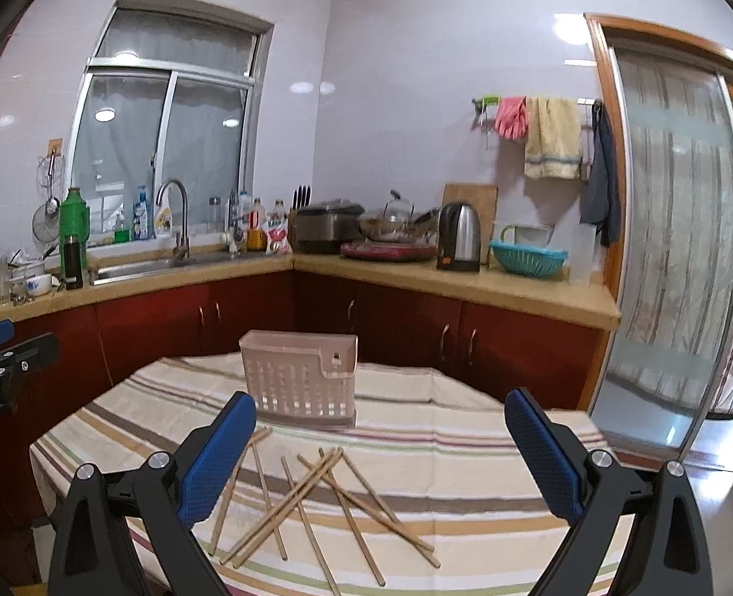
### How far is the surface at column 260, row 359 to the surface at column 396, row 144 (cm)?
139.4 cm.

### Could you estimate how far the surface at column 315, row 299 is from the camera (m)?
1.165 m.

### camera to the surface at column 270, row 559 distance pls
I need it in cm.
22.9 cm.

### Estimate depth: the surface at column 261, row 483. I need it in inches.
13.5 in.

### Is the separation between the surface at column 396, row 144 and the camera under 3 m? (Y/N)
Y.

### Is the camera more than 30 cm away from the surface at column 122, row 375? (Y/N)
Y.

